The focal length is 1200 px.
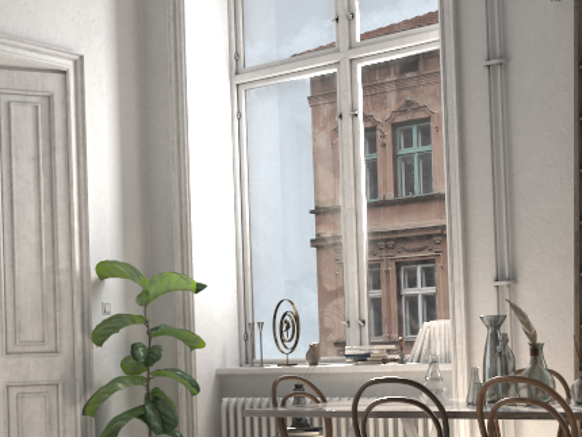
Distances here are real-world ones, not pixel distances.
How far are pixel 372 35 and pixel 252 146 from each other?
109 cm

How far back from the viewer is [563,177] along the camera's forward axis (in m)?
6.33

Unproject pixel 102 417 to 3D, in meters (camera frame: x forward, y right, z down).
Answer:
(7.37, -1.17, 1.24)

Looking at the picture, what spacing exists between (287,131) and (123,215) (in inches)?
47.3

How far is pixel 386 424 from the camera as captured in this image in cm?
696

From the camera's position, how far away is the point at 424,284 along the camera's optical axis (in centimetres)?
731

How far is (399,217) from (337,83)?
3.17 feet

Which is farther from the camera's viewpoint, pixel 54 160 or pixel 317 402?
pixel 54 160

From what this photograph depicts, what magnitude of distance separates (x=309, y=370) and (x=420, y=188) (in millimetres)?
1275

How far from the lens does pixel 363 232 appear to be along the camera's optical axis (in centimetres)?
755

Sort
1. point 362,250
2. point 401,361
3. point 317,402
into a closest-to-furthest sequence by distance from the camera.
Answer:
point 317,402 < point 401,361 < point 362,250

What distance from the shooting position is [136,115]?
792 cm

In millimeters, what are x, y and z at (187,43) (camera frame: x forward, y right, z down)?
(7849, -673, -1123)

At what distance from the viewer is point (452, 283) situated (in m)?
6.62

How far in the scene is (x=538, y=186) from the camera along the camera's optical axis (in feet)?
21.0

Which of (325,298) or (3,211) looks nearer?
(3,211)

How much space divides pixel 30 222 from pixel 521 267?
9.47ft

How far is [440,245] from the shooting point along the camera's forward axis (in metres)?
7.27

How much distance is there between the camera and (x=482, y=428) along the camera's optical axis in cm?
457

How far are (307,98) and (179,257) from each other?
4.32 feet

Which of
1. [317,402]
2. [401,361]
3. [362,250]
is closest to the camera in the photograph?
[317,402]

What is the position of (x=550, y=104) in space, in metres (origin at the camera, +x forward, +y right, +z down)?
(6.41, 1.30, -0.57)
